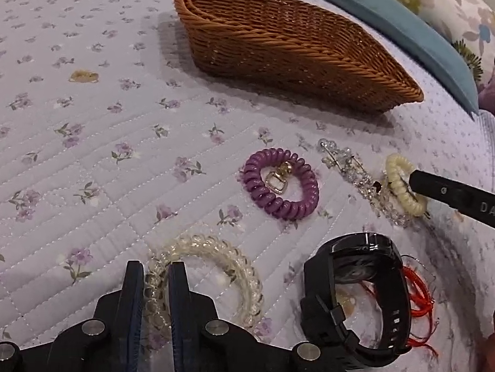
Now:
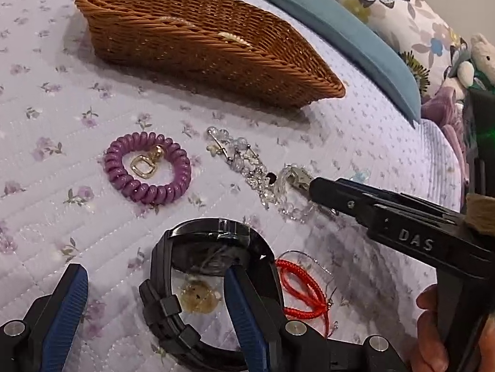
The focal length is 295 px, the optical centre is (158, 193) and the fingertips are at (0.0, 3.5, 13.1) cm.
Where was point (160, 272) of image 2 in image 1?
[326, 287]
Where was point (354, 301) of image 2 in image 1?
[448, 299]
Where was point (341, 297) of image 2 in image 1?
[439, 296]
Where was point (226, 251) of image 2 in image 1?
[372, 261]
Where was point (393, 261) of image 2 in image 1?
[473, 259]
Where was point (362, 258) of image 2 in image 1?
[451, 258]
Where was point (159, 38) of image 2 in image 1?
[266, 51]
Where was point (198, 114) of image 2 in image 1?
[305, 126]
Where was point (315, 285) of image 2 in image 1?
[422, 286]
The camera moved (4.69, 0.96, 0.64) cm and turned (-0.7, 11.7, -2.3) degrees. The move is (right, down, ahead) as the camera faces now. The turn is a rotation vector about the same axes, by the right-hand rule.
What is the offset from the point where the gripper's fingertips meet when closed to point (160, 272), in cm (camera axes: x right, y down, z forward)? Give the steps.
In image 1: (326, 287)
Lens distortion: too large to triangulate
Depth by eye ≈ 11.5 cm
Right of the camera = (x - centre x) × depth / focal length = (160 - 158) × 11.5 / 295 = 0.1 cm
Down from the camera = (y - centre y) × depth / focal length = (272 - 193) × 11.5 / 295 = 3.1 cm
From the fingertips = (right, down, depth) - fingertips = (0.1, 3.1, 11.5) - (0.0, 3.5, 13.1) = (0.1, -0.4, -1.6) cm
Would the fingertips close on that exact spot? yes
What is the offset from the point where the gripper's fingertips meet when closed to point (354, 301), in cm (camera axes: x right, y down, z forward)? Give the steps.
In image 1: (448, 299)
Lens distortion: too large to triangulate
Depth by eye ≈ 16.1 cm
Right of the camera ≈ 13.6 cm
Down from the camera ≈ 7.5 cm
From the fingertips = (right, down, depth) - fingertips = (13.6, 7.5, 16.1) - (0.0, 3.5, 13.1) = (13.6, 4.0, 3.0) cm
Would the fingertips close on that exact spot? no
